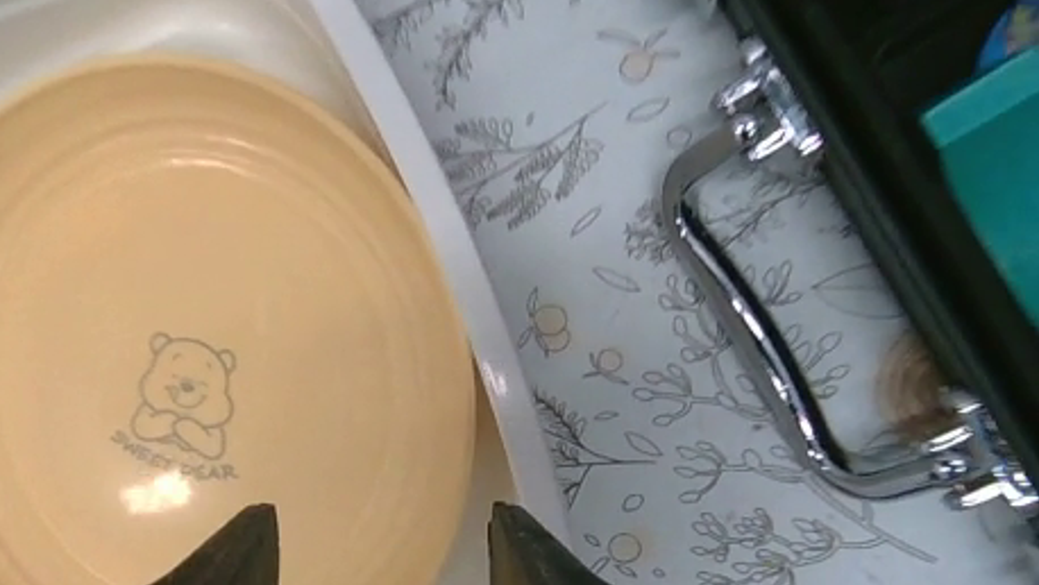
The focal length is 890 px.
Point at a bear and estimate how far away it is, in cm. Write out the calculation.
Pixel: (187, 409)
Edge pixels: (176, 443), (198, 341)
Size in pixels = √((198 − 176)² + (443 − 341)²) = 104 px
Physical size ≈ 3.4 cm
Depth = focal length × physical size / size in pixels = 890 × 3.4 / 104 = 29.1 cm
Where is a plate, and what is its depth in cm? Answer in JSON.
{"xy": [166, 311], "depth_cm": 28.4}
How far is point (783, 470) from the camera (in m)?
0.245
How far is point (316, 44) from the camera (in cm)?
25.3
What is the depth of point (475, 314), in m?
0.185
